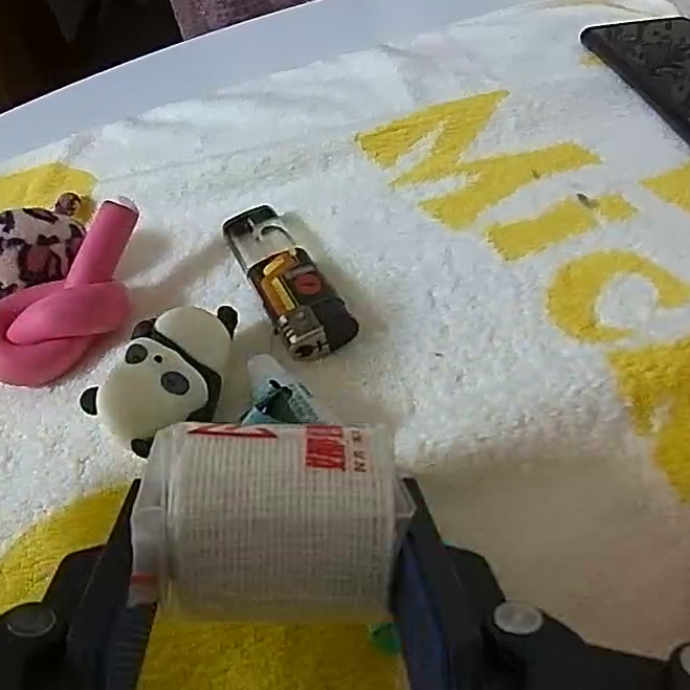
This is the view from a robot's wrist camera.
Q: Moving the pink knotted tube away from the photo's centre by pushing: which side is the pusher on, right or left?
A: right
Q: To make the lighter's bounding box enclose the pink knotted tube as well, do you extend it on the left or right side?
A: left
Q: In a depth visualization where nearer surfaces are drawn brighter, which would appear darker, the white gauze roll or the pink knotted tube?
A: the pink knotted tube
